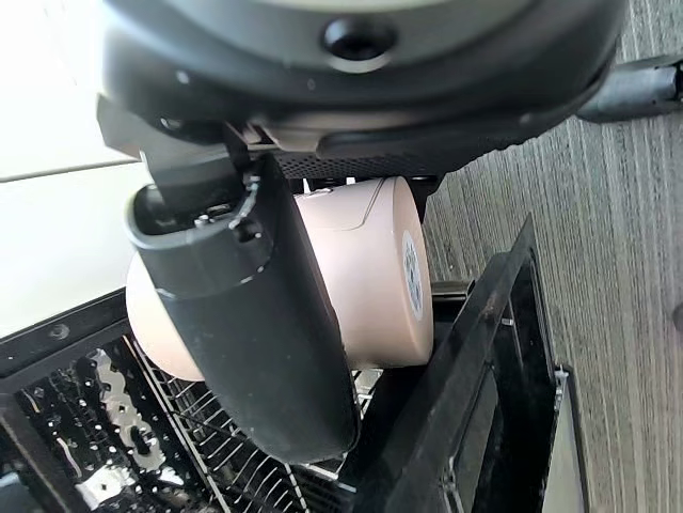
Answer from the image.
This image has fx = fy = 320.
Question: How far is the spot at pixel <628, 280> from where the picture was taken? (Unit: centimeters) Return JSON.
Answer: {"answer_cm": 48.0}

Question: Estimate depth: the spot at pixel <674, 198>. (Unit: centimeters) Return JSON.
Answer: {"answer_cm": 41.7}

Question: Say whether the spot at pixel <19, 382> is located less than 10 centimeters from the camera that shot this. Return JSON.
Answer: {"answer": false}

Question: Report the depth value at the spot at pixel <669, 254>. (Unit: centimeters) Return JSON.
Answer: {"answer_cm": 44.1}

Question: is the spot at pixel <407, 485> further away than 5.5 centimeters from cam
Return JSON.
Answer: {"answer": true}

